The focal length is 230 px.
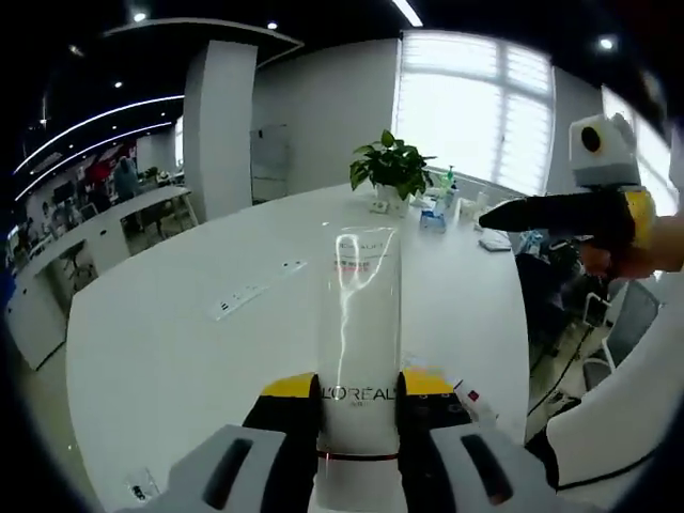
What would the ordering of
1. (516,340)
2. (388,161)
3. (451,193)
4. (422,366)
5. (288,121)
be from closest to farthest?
(422,366), (516,340), (388,161), (451,193), (288,121)

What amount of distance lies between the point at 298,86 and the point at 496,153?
8.763ft

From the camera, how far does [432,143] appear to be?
1.987 meters

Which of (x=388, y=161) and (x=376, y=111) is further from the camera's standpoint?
(x=376, y=111)

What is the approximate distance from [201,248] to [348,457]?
748 millimetres

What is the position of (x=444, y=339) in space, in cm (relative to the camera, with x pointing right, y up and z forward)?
(16.9, -12.5, 37.9)

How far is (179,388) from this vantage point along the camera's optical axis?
238mm

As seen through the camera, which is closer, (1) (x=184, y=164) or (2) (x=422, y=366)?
(2) (x=422, y=366)

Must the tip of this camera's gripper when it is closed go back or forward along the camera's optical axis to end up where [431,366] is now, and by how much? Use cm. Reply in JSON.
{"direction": "forward", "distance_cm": 20.5}

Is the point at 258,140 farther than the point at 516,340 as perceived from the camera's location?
Yes

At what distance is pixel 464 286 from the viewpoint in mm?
529

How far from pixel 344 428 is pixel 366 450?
0.016 meters

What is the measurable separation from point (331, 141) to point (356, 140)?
13.77 inches

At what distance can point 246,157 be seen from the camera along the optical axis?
2.297m

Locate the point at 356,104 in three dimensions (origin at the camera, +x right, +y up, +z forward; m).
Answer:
(0.051, 1.961, 2.124)

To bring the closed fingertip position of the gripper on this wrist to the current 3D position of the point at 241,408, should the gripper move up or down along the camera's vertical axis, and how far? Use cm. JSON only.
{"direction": "down", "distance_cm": 13.8}

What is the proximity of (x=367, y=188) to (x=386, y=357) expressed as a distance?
1524 millimetres

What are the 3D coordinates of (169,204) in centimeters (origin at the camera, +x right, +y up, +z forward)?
(-255.5, 93.3, 228.7)

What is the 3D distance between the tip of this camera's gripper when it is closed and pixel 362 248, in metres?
0.065

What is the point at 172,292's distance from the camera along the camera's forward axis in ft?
1.391

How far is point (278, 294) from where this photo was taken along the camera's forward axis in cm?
46.3

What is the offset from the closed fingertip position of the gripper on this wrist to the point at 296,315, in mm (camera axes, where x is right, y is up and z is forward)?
(-102, -34, 289)

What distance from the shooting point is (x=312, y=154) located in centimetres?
270.6

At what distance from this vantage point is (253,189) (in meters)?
3.335

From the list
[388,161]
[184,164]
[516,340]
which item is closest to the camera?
[516,340]

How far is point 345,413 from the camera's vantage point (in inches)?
3.56

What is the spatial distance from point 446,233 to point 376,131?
76.64 inches
